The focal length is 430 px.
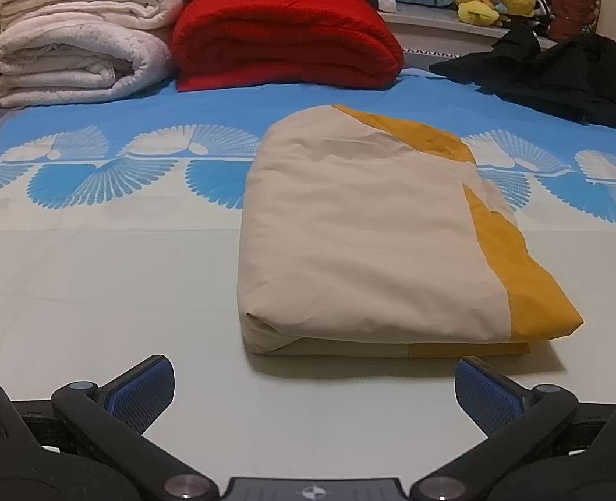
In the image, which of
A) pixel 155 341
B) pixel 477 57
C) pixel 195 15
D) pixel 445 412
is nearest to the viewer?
pixel 445 412

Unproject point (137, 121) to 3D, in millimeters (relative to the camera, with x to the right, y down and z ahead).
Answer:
(-360, -271, 820)

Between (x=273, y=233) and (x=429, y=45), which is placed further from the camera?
(x=429, y=45)

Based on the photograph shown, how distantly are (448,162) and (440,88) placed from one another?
2.082ft

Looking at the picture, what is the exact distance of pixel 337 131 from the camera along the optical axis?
518 mm

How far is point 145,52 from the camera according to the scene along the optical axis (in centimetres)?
88.2

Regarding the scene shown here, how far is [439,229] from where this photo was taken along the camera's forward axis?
40.0 centimetres

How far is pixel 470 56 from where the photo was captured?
1232mm

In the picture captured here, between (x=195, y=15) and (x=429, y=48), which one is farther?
(x=429, y=48)

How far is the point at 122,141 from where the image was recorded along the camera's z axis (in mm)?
736

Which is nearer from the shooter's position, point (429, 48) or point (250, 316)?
point (250, 316)

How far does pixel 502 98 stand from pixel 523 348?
0.922 m

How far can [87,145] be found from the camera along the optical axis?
72.1 cm

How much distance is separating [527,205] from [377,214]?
1.060 ft

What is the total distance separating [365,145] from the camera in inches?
20.18

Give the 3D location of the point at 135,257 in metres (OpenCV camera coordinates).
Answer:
(-0.197, 0.007, 0.459)

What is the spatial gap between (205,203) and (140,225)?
0.094 metres

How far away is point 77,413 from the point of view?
0.253 ft

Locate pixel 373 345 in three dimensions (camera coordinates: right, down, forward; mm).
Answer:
(52, 75, 332)

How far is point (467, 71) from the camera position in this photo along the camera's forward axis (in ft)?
3.719

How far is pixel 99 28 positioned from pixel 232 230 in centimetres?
75.0

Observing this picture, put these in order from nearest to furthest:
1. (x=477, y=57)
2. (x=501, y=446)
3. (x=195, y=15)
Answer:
1. (x=501, y=446)
2. (x=195, y=15)
3. (x=477, y=57)

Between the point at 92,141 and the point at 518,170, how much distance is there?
79.7 centimetres
